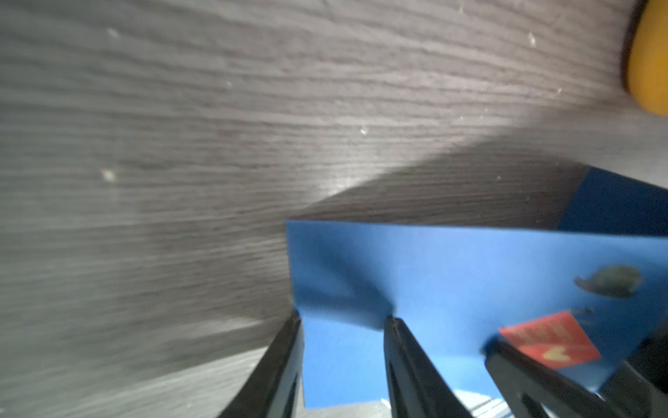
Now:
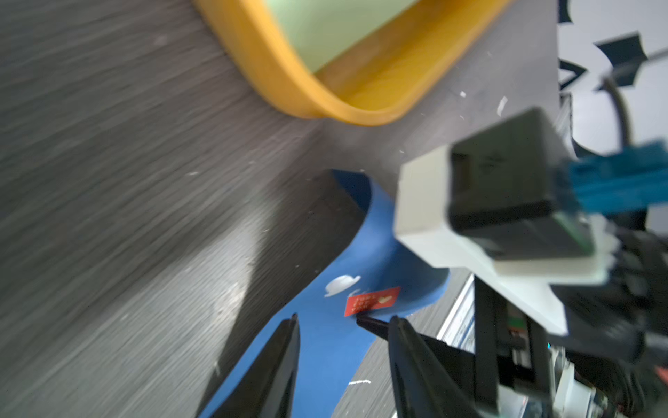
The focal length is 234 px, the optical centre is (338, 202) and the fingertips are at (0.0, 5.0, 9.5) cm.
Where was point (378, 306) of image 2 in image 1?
[536, 357]
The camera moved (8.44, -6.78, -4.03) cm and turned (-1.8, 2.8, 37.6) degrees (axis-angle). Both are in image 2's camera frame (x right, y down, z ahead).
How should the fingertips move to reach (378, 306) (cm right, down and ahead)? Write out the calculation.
Same point in image 1: (536, 357)
Lens distortion: small
With the camera's turn undone = (536, 357) rotated by (1.8, -2.8, -37.6) degrees = (563, 201)
Disparity in x = 563 - 378 = 185 px
Pixels from centre = 563 - 338 = 225 px
Depth = (focal length · move right - pixels from centre · move ahead) / disparity = (234 · 8.44 - 225 · (-4.03)) / 185 = (1974.96 - (-906.75)) / 185 = 2881.71 / 185 = 15.6 cm
Right of the camera ≈ 2.7 cm
Down from the camera ≈ 6.5 cm
Offset = (right, down, depth) - fingertips = (2.7, 6.5, 15.6) - (0.0, 5.0, 9.5) = (2.7, 1.5, 6.1) cm
Between the fingers? no
